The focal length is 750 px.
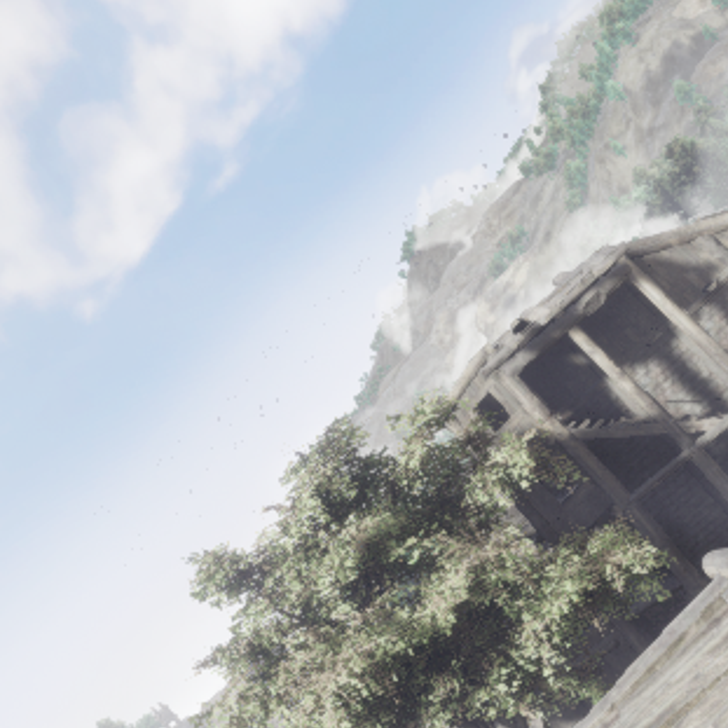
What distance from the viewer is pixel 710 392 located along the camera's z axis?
2251cm

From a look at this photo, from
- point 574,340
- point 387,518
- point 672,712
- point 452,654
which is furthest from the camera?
point 574,340

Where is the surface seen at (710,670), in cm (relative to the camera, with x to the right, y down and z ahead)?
(334, 296, 679)

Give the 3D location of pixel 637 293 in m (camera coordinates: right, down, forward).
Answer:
(8.44, -2.04, 23.09)

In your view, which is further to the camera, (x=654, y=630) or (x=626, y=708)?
(x=654, y=630)

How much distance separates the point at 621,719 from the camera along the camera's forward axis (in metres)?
7.46

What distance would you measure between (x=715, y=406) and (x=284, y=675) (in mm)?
15392

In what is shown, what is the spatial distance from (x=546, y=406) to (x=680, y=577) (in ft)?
19.8

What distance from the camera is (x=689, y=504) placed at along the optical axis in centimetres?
2234

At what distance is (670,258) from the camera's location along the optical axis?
75.7 feet

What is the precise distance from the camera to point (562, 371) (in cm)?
2345

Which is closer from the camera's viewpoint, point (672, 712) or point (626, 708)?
point (672, 712)

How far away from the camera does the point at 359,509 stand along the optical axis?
16687 millimetres

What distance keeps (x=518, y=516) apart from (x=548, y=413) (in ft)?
35.0

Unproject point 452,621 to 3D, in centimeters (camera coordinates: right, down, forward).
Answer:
(171, 492, 1369)

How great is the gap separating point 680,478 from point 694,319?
504 centimetres

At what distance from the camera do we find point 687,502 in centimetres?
2235

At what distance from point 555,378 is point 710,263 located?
568 centimetres

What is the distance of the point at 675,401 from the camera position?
20736mm

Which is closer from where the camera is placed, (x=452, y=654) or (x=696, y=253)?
(x=452, y=654)

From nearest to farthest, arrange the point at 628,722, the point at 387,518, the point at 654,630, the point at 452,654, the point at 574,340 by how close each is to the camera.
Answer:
the point at 628,722
the point at 452,654
the point at 387,518
the point at 574,340
the point at 654,630

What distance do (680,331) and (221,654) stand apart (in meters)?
16.3

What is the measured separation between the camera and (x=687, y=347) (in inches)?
896
